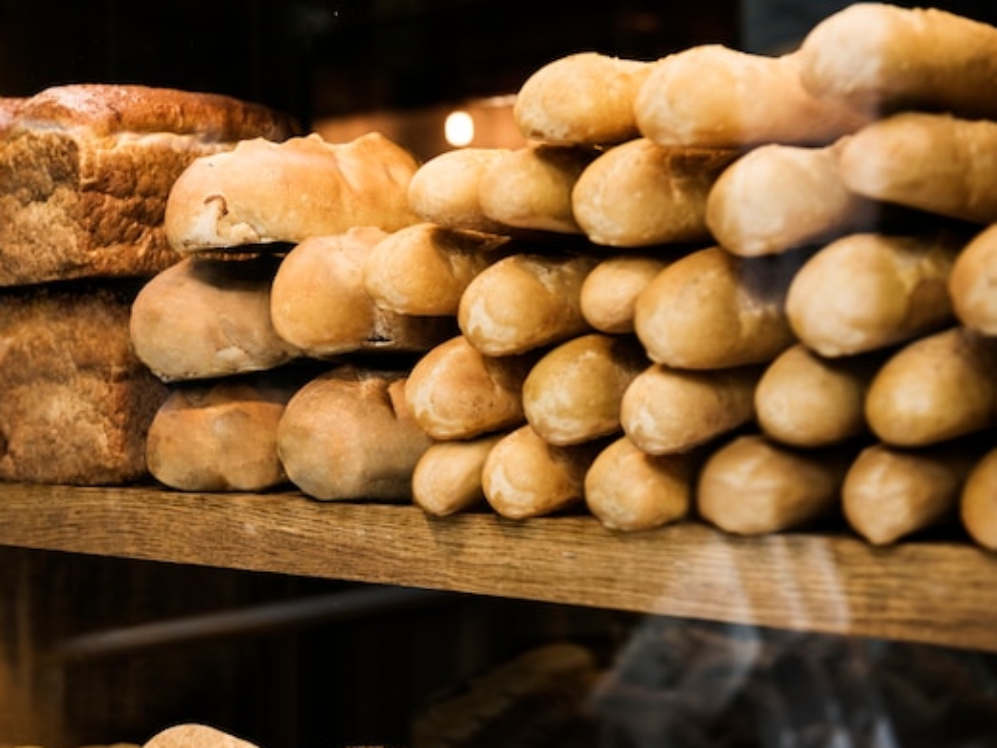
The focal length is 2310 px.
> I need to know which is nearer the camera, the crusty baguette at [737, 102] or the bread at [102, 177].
The crusty baguette
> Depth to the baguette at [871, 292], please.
Roughly 100.3 cm
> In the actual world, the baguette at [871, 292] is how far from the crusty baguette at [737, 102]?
Roughly 11.4 cm
